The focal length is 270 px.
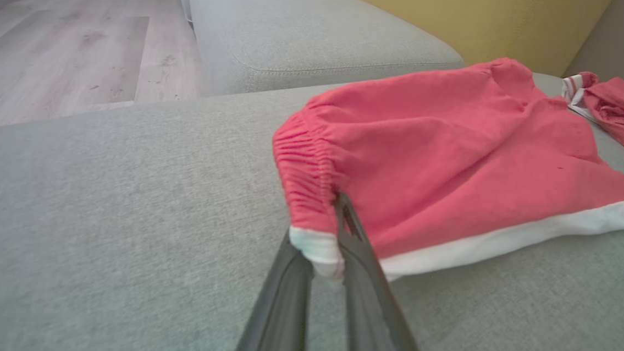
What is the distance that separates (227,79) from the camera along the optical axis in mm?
495

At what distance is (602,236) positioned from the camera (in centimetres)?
17.0

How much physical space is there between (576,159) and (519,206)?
9.5cm

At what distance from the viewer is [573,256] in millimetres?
155

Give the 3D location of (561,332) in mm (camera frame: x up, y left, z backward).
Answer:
(-79, -126, -123)

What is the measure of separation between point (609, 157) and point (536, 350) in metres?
0.255

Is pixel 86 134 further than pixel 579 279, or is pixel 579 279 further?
pixel 86 134

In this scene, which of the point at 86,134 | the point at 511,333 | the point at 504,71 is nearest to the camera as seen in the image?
the point at 511,333

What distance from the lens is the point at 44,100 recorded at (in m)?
0.929

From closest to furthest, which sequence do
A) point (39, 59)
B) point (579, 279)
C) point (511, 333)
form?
1. point (511, 333)
2. point (579, 279)
3. point (39, 59)

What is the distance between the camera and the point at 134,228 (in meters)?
0.148

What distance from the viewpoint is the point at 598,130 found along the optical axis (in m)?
0.291

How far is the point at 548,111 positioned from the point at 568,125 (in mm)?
23

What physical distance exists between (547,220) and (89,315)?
0.805ft

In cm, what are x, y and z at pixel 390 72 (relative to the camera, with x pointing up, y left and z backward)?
(21.0, -15.9, -54.4)

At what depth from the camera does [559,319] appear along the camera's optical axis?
127 millimetres

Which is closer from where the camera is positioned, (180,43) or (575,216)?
(575,216)

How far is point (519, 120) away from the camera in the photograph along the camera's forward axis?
205 millimetres

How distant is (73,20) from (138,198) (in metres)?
2.150

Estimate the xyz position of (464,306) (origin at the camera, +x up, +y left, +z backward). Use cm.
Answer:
(-6.6, -7.6, -12.8)

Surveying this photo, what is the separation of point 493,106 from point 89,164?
0.312 metres

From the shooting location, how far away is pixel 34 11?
170.1 cm
